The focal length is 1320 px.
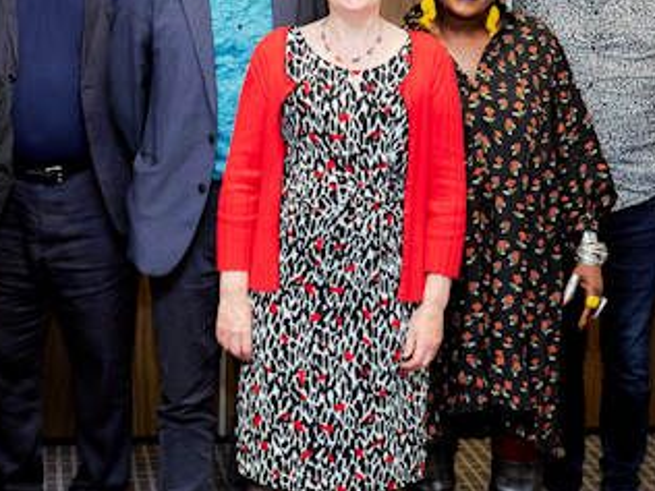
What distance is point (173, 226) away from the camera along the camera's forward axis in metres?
3.04

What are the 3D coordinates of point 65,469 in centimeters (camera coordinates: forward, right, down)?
(401, -80, 69)

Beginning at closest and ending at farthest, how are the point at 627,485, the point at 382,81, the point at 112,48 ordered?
the point at 382,81 → the point at 112,48 → the point at 627,485

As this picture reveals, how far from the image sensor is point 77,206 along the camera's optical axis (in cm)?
324

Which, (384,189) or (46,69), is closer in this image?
(384,189)

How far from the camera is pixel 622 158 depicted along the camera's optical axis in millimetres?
3410

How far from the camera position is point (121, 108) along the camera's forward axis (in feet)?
10.3

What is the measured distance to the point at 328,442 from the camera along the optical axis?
2.63m

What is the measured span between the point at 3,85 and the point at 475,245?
1083 mm

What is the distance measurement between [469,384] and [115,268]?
97 centimetres

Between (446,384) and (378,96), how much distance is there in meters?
0.71

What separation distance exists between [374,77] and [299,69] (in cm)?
15

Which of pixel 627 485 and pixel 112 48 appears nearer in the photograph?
pixel 112 48

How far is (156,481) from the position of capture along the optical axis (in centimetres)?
395

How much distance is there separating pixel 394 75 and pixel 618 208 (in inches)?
40.8

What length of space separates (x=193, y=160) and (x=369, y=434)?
786mm

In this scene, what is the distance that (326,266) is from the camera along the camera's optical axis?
8.53 feet

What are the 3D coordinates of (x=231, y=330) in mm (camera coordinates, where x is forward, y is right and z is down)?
(2679, -197, 173)

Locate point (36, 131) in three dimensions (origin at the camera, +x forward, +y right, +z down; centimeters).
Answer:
(318, -72, -28)

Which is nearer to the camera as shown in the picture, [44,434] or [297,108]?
[297,108]

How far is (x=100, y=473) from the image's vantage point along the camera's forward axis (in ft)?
11.3

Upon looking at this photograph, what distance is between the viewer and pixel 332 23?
8.77 feet

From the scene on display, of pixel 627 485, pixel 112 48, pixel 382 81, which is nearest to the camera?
pixel 382 81
